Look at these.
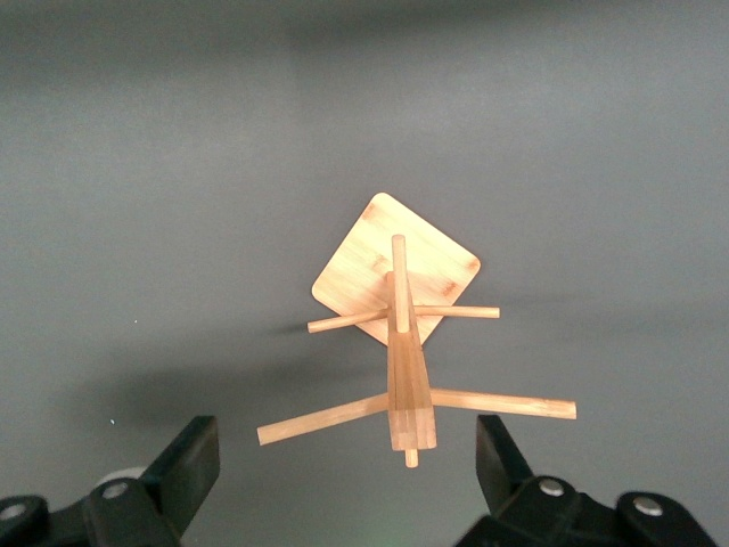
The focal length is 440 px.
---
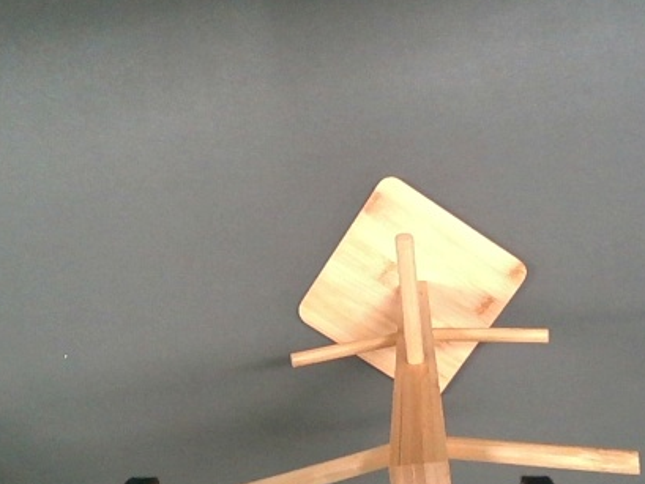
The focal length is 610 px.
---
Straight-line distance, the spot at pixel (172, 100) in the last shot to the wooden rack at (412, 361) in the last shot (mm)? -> Roughly 355 millimetres
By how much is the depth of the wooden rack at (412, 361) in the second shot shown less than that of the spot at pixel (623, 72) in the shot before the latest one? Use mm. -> 153 millimetres
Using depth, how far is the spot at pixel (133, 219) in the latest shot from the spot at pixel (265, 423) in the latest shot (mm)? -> Roughly 239 millimetres
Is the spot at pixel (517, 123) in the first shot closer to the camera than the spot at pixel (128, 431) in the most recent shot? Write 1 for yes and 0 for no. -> 1
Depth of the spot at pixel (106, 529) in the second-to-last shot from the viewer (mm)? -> Roughly 90 millimetres
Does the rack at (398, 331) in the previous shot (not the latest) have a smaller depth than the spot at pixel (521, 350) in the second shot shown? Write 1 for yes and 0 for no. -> 1
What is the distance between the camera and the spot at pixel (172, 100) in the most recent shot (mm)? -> Roughly 580 millimetres
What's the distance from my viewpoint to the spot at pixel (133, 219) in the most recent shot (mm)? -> Roughly 602 millimetres
